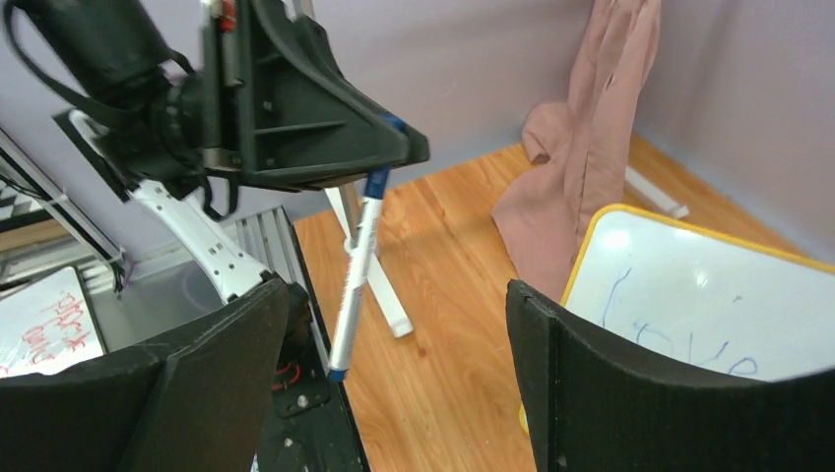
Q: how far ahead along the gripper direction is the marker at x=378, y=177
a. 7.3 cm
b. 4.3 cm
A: a
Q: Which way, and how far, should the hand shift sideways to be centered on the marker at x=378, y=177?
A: Left by 1.1 cm
